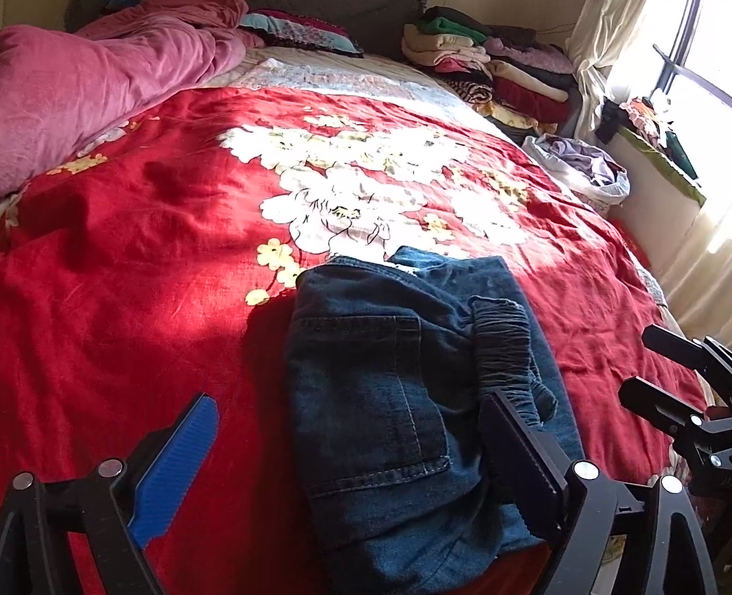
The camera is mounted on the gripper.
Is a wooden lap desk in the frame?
No
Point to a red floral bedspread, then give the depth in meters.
(x=120, y=312), 0.187 m
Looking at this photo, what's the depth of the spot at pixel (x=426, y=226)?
It's roughly 0.346 m from the lens.
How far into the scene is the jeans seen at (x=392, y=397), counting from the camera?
The camera is 0.161 m from the jeans seen at (x=392, y=397).
